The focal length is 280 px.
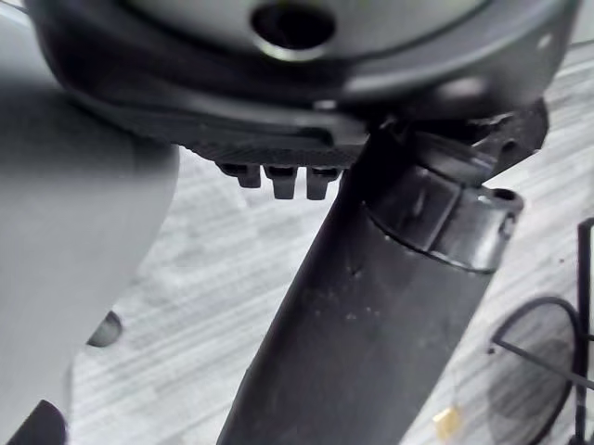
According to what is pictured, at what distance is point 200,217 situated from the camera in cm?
58.7

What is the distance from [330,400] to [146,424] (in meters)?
0.79

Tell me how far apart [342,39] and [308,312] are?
0.05 m

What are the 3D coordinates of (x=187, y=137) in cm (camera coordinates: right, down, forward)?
(-2.9, -2.4, 6.7)

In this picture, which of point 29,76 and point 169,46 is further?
point 29,76

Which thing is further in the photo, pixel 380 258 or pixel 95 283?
pixel 95 283

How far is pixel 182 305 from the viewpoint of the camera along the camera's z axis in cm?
61.0

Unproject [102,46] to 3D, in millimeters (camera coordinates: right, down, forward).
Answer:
(-34, -32, 45)

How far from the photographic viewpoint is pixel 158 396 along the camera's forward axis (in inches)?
24.92

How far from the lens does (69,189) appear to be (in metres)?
0.09

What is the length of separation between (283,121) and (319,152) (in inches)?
0.71

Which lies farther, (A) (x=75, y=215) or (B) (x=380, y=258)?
(A) (x=75, y=215)

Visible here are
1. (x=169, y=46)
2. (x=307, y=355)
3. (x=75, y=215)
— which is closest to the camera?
(x=169, y=46)

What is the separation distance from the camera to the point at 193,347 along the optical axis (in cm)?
64.0

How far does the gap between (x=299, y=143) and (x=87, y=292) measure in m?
0.11

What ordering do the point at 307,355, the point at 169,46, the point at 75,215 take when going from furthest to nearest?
the point at 75,215
the point at 307,355
the point at 169,46

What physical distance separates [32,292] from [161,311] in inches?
22.32

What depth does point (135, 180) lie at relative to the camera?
4.37 inches

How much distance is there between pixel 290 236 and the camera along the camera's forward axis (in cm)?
67.4

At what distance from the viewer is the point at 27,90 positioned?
73 millimetres

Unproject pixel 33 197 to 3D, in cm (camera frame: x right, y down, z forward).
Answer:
(-8.1, -1.2, 8.1)

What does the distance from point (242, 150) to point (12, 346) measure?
10.3cm

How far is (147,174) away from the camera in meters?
0.12
